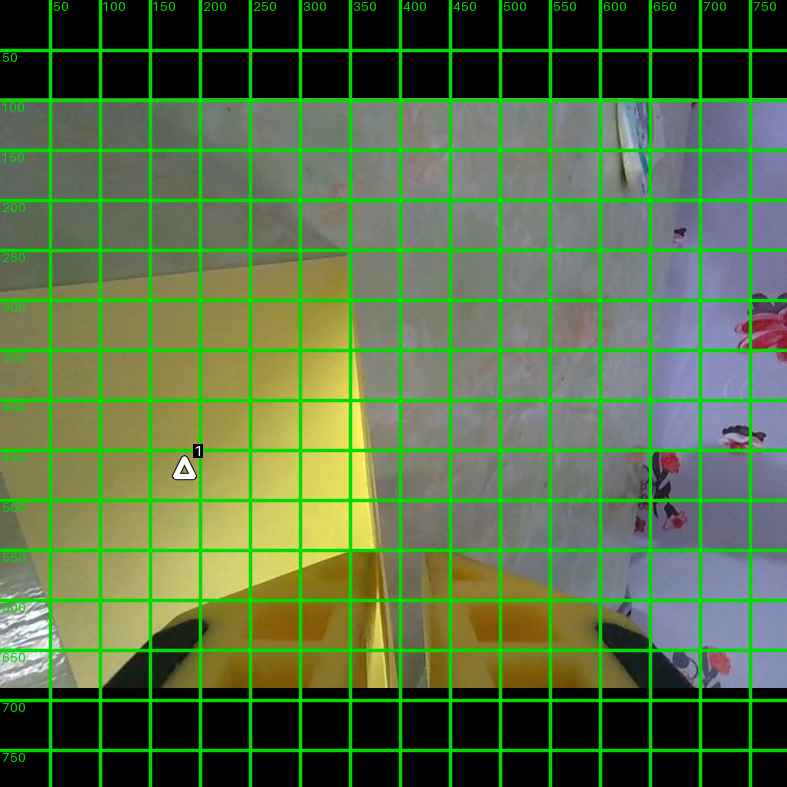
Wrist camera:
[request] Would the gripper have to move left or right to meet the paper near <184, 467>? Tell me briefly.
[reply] Left, judging by the image.
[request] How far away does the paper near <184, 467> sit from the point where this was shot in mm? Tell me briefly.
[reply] 114 millimeters from the camera.
